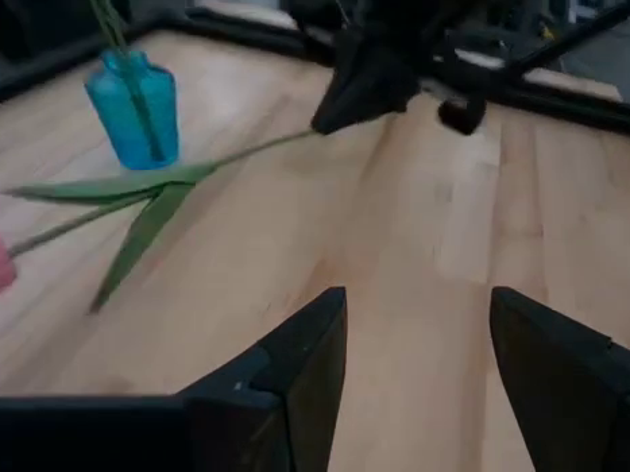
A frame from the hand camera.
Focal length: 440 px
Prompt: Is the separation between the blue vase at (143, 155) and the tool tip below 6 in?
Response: nope

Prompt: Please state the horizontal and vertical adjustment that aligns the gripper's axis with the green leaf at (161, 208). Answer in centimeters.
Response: left: 20.0 cm; down: 5.2 cm

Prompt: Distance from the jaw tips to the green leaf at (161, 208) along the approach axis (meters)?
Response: ~0.260 m

